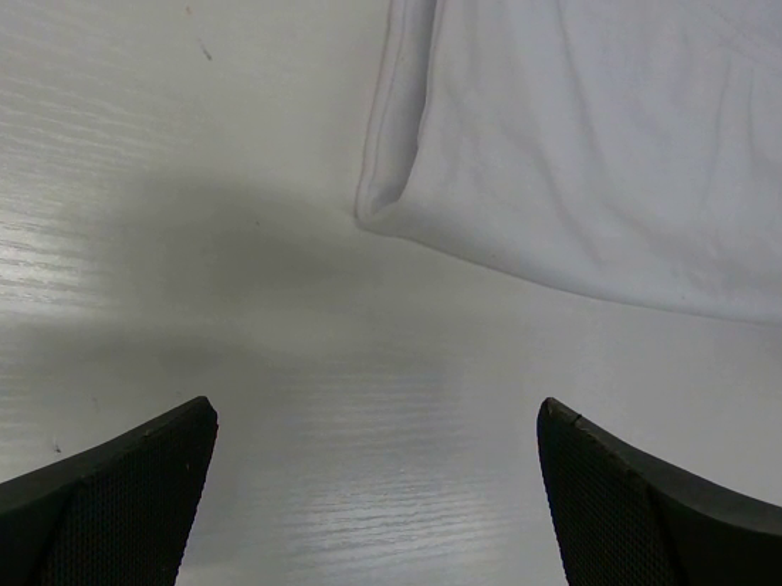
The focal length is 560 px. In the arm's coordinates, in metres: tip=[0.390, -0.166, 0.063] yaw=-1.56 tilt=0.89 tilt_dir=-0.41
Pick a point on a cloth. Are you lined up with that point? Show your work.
Cloth: at (636, 151)
Going straight down, the gripper lands at: (314, 380)
Gap right in the picture ≈ 0.144 m
Gap up in the picture ≈ 0.092 m
Picture right, in the arm's axes = (cos(yaw), sin(yaw)) = (cos(-1.56), sin(-1.56)) = (0.011, -1.000)
Picture up, in the arm's axes = (-sin(yaw), cos(yaw)) = (1.000, 0.011)
Move = gap right × picture right + gap up × picture up = 0.144 × (0.011, -1.000) + 0.092 × (1.000, 0.011) = (0.094, -0.143) m
Target = tip + move = (0.390, -0.166) + (0.094, -0.143) = (0.484, -0.309) m
Distance to move = √(0.094² + (-0.143)²) = 0.171 m
Lined up (within 0.02 m)? 0.171 ≥ 0.02, so no
